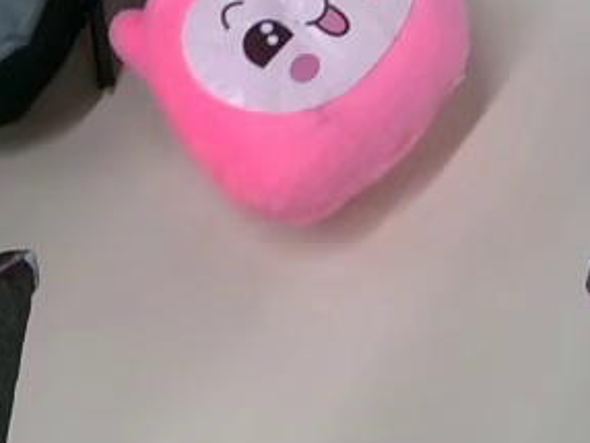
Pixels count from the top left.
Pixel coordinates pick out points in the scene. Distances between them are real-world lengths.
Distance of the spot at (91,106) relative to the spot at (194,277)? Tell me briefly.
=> Looks like 6.7 centimetres.
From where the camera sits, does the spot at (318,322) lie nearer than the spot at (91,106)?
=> yep
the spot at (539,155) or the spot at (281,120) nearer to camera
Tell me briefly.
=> Looks like the spot at (281,120).
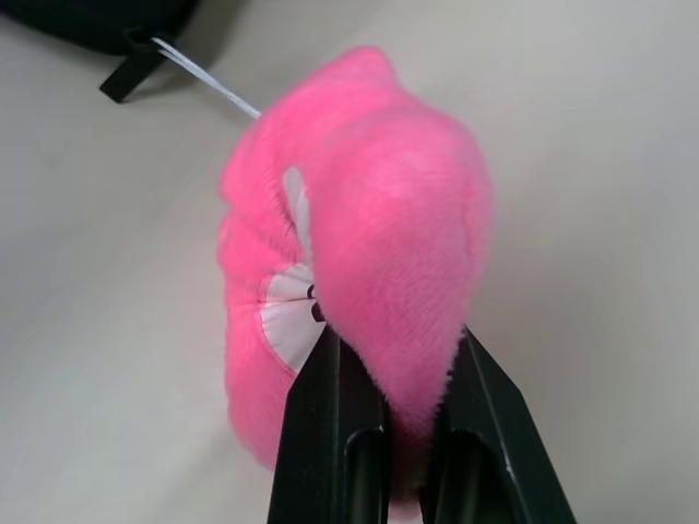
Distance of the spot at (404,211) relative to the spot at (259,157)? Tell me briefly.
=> Looks like 5.9 centimetres.
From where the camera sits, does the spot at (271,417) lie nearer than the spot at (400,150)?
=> nope
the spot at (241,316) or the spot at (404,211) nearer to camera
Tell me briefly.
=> Looks like the spot at (404,211).
